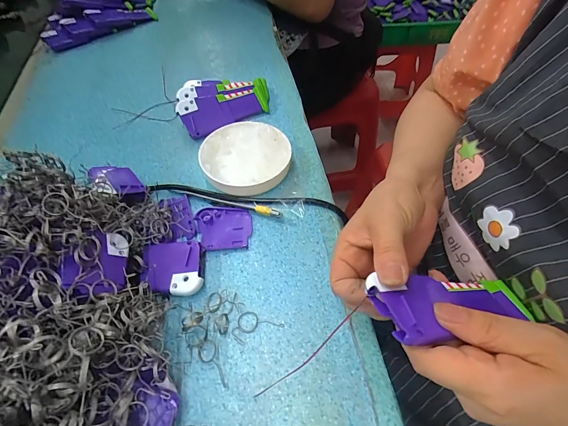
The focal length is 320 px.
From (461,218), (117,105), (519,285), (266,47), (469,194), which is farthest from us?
(266,47)

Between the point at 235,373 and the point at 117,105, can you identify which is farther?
the point at 117,105

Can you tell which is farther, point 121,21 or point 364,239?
point 121,21

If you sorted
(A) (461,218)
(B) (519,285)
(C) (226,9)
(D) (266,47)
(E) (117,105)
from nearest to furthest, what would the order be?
(B) (519,285) → (A) (461,218) → (E) (117,105) → (D) (266,47) → (C) (226,9)

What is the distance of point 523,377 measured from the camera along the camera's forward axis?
0.17 m

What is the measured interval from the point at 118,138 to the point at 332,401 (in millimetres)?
402

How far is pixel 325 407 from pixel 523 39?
322mm

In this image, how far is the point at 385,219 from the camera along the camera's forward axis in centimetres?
23.7

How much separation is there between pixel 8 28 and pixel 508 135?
2.906 ft

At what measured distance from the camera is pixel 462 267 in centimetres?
29.2

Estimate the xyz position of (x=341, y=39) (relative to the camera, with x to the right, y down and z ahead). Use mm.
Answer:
(130, -397, 725)

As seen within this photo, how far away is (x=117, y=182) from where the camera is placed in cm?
34.5

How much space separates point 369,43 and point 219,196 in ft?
2.24

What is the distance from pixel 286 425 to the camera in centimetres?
24.4

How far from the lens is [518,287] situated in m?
0.24

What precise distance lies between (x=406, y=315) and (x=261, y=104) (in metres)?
0.35

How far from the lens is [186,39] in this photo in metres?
0.58

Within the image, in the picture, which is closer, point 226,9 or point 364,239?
point 364,239

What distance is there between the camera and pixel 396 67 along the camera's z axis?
1566mm

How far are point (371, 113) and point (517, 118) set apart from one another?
77.5 centimetres

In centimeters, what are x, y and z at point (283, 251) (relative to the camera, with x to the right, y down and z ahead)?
(-0.1, 4.0, 32.9)

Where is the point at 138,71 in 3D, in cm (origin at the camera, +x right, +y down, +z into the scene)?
(-24.3, -23.6, 52.9)

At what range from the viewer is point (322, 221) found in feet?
1.14
